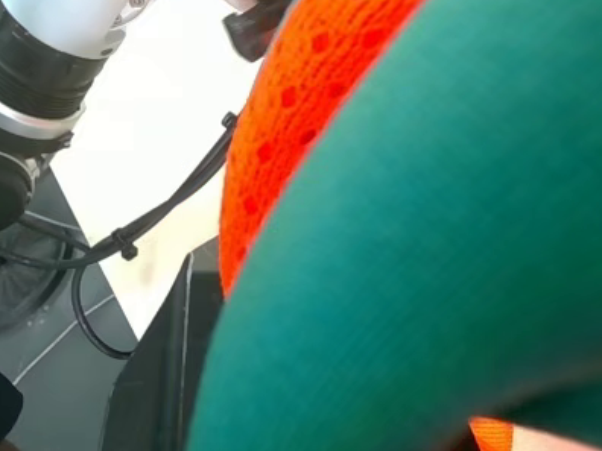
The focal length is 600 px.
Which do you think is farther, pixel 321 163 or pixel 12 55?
pixel 12 55

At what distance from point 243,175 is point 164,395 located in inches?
1.03

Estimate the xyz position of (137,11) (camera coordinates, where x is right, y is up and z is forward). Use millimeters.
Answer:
(-65, 86, 231)

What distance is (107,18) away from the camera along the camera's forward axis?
8.89 inches

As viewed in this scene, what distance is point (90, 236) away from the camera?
405 mm

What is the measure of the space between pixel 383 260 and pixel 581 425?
33mm

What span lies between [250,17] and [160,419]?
0.12 m

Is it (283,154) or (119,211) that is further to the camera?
(119,211)

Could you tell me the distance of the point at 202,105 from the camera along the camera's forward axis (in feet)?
1.50

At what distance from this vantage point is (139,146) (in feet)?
1.50

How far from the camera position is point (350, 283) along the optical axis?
5.0cm

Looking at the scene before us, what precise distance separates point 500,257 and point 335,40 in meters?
0.03

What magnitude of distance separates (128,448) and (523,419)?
42 millimetres

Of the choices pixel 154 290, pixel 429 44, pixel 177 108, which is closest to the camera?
pixel 429 44

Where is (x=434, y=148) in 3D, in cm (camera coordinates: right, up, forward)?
(1.0, 0.6, 4.7)

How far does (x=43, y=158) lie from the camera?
0.921 feet

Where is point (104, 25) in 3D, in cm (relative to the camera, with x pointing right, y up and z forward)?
(-7.8, 8.0, 22.8)

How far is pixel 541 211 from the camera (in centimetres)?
4.7

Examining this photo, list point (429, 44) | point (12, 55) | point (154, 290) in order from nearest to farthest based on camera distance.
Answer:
point (429, 44), point (12, 55), point (154, 290)

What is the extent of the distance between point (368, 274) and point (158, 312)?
0.04 metres

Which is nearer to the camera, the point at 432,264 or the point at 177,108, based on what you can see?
the point at 432,264

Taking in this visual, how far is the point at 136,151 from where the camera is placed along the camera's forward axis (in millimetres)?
454

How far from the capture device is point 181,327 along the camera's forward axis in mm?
73
